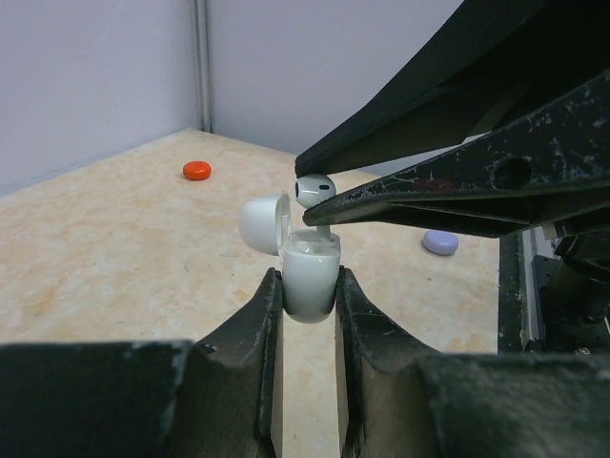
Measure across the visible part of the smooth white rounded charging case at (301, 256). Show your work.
Physical span ≈ 4.5 cm
Edges: (265, 197), (332, 306)
Span in pixels = √((332 − 265)² + (306 − 197)²) = 128 px
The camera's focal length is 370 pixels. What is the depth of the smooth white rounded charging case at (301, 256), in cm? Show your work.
Distance from the camera = focal length × physical span ÷ span in pixels = 370 × 4.5 ÷ 128 = 13.0 cm
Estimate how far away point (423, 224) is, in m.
0.143
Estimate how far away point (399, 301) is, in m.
0.440
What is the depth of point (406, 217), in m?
0.142
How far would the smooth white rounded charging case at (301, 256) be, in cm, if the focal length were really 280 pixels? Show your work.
Distance from the camera = focal length × physical span ÷ span in pixels = 280 × 4.5 ÷ 128 = 9.8 cm
